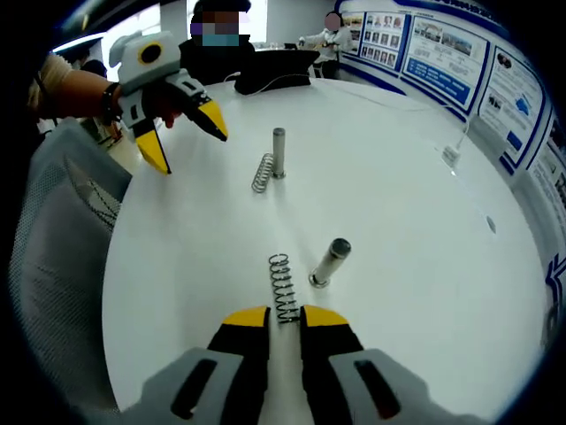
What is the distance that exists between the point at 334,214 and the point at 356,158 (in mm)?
113

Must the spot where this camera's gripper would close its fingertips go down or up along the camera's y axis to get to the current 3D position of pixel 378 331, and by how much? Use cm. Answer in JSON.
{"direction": "down", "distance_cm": 2.7}

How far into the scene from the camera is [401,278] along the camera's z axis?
141 mm

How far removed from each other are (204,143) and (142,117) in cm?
12.6

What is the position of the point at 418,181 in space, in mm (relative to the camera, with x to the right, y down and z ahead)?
(198, -57, 223)

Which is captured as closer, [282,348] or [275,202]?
[282,348]

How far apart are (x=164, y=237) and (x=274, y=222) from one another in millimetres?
109

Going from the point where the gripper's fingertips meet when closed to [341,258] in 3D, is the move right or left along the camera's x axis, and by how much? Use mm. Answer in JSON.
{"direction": "right", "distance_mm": 25}

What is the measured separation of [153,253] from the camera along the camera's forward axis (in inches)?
5.62

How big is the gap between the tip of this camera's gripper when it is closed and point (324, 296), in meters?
0.026

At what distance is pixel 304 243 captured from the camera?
0.521 feet

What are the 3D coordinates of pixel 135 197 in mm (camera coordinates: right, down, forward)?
(-193, -27, 181)

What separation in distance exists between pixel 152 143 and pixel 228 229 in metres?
0.106

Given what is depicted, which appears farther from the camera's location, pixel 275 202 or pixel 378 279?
pixel 275 202

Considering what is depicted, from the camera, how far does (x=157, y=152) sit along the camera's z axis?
122 millimetres

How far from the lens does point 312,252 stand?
6.06 inches

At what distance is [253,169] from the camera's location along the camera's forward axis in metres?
0.211

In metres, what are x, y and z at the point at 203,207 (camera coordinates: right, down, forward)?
(-0.083, -0.012, 0.176)

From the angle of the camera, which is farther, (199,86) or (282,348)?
(199,86)

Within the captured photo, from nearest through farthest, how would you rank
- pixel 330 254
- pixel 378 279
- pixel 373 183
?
pixel 330 254
pixel 378 279
pixel 373 183

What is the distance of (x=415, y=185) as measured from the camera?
0.710ft

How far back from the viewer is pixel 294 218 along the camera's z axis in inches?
6.84

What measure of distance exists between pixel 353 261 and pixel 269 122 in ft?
0.838

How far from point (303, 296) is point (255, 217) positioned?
3.28 inches

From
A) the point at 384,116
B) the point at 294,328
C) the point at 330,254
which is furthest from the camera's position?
the point at 384,116

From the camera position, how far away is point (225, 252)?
0.491 ft

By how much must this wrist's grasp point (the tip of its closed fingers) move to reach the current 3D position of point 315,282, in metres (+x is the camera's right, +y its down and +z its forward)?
(0.019, -0.012, 0.012)
